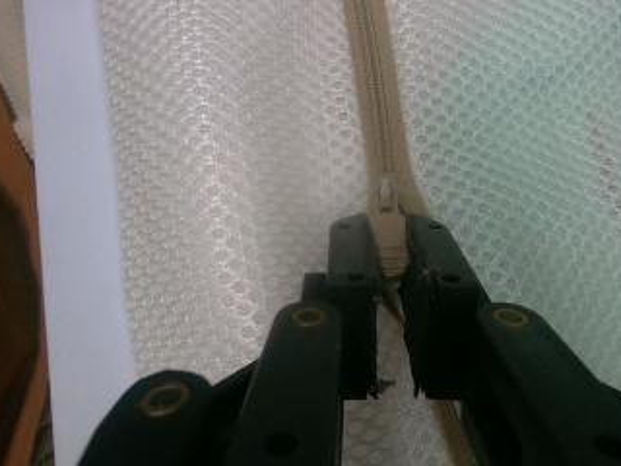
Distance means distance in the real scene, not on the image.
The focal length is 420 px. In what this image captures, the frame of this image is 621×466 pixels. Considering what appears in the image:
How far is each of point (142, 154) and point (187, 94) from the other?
0.076 feet

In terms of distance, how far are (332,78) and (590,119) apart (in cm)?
8.7

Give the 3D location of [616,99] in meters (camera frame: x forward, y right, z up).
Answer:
(0.133, 0.103, 0.045)

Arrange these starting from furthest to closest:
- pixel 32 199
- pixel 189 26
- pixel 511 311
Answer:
1. pixel 32 199
2. pixel 189 26
3. pixel 511 311

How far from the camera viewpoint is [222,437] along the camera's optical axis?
0.203 feet

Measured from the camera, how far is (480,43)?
0.137m

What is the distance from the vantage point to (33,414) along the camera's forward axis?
0.600 feet

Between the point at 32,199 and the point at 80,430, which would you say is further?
the point at 32,199

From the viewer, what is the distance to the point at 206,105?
0.133 metres

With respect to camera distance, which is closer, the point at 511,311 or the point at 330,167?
the point at 511,311

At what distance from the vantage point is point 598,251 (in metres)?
0.127

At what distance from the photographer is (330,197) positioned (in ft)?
0.372

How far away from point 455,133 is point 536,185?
3.1cm

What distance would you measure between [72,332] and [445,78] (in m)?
0.137

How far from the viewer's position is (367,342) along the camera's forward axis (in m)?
0.075

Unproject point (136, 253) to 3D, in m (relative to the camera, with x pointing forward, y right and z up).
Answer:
(0.129, -0.051, -0.006)

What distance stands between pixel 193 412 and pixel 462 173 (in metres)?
0.107

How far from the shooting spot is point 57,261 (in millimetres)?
127

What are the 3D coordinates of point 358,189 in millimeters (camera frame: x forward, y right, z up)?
(113, 13, 12)

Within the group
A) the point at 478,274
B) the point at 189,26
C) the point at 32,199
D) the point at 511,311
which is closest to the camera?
the point at 511,311

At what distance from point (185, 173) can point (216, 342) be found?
0.049 m

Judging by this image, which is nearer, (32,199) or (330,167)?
(330,167)

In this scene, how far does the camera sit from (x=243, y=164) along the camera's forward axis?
0.385 feet
